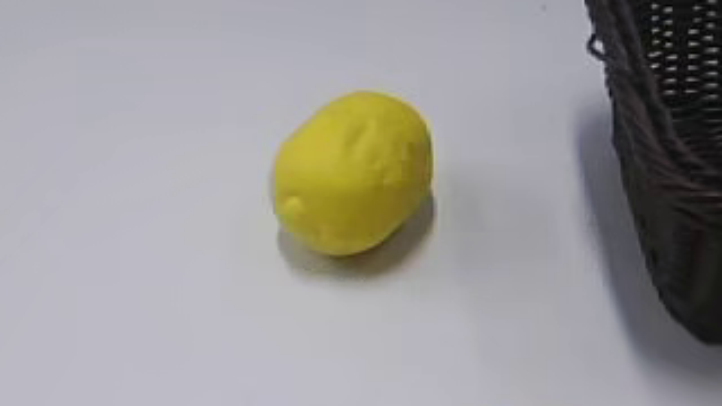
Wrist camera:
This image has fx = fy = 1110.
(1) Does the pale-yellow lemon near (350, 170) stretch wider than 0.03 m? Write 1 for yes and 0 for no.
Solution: 1
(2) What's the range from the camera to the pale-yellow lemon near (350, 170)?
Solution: Roughly 44.0 cm.
